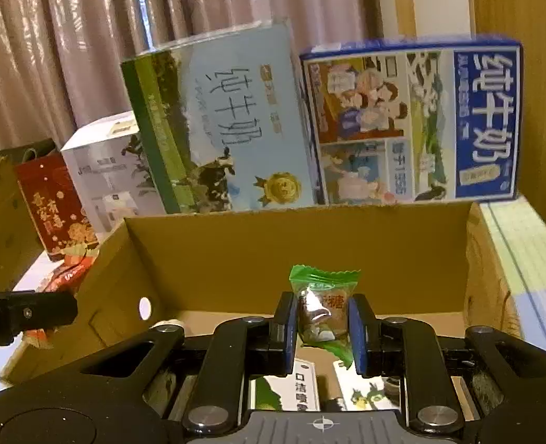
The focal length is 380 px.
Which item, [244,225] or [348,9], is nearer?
[244,225]

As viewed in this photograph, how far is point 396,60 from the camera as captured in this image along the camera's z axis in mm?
422

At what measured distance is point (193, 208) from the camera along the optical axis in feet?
1.72

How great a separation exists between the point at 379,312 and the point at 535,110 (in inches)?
17.10

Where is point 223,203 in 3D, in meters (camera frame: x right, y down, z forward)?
(-0.066, -0.024, 0.515)

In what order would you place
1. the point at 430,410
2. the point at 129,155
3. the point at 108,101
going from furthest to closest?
the point at 108,101 → the point at 129,155 → the point at 430,410

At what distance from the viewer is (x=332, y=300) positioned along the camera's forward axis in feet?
0.44

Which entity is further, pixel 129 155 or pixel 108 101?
pixel 108 101

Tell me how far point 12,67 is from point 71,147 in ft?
4.64

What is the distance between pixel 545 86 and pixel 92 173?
697 millimetres

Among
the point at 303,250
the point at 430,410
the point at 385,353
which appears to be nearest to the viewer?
the point at 430,410

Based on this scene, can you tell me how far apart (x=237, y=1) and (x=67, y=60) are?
71.9 centimetres

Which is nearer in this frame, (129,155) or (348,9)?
(129,155)

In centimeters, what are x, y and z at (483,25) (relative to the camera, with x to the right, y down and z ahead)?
(29.7, -28.6, 45.3)

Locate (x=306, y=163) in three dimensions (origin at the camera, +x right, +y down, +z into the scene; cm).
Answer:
(4.1, -7.2, 47.7)

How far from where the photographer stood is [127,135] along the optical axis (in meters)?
0.47

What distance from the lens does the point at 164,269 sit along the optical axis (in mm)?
408

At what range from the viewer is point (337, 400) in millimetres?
301

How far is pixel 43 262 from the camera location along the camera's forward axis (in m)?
0.60

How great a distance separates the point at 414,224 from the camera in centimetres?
30.5

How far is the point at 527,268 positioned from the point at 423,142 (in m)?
0.21

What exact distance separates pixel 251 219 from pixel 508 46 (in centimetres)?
36.9

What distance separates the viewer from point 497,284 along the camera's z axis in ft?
0.69
